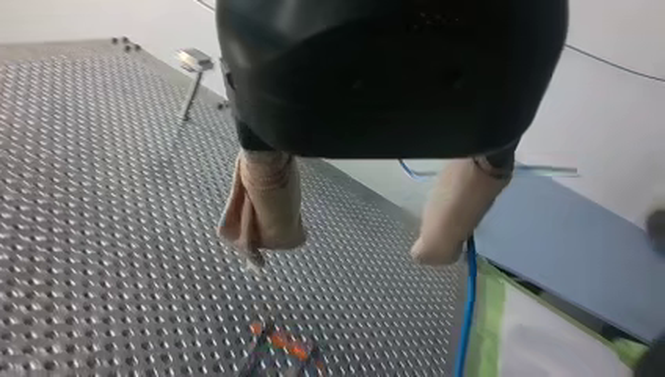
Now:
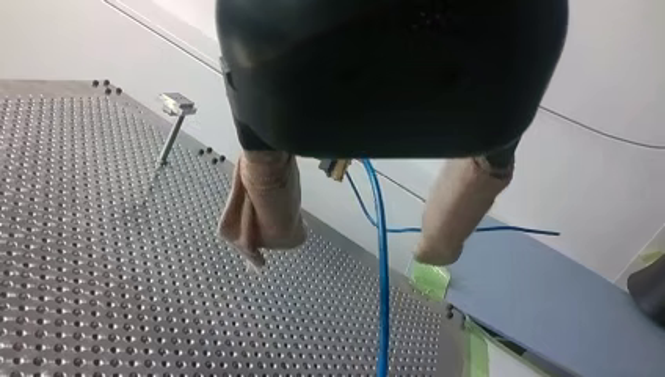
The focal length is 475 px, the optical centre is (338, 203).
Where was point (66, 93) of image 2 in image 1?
[87, 53]
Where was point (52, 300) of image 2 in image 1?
[94, 253]
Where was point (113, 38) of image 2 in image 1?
out of view
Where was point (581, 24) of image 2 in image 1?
out of view
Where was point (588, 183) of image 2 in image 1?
[613, 123]
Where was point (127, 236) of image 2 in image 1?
[157, 192]
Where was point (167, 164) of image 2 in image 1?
[189, 119]
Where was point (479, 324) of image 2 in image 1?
[496, 267]
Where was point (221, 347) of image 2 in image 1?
[251, 293]
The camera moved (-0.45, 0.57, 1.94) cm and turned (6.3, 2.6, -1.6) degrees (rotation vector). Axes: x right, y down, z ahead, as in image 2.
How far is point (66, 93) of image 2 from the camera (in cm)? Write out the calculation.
Same point in image 1: (87, 53)
Lens distortion: small
Corrected for the turn = (87, 53) rotated by (-6.3, -2.6, 1.6) degrees = (70, 99)
Shift in y = 99 − 93 = 6 px, too small to triangulate
Depth ≈ 79.2 cm
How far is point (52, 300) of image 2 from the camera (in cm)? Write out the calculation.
Same point in image 1: (94, 253)
Lens distortion: small
Corrected for the turn = (94, 253) rotated by (-6.3, -2.6, 1.6) degrees = (59, 301)
Shift in x = 59 − 52 = 7 px, too small to triangulate
Depth ≈ 42.4 cm
